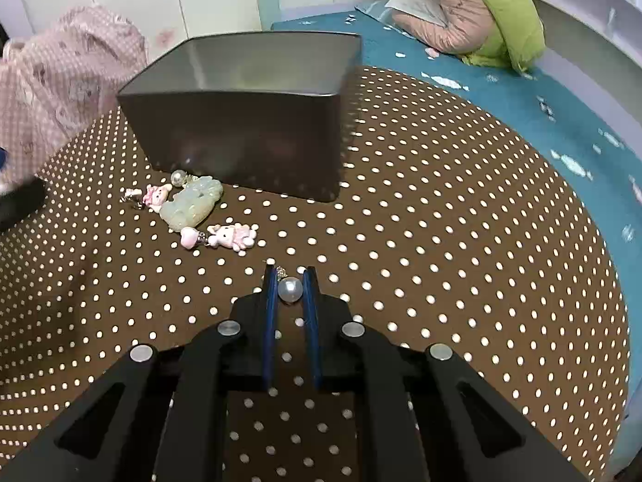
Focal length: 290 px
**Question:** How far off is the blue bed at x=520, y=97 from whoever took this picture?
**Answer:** The camera is 72.0 cm from the blue bed.

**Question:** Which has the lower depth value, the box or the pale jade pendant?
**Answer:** It looks like the box is nearer.

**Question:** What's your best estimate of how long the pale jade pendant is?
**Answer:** Around 4.1 cm long.

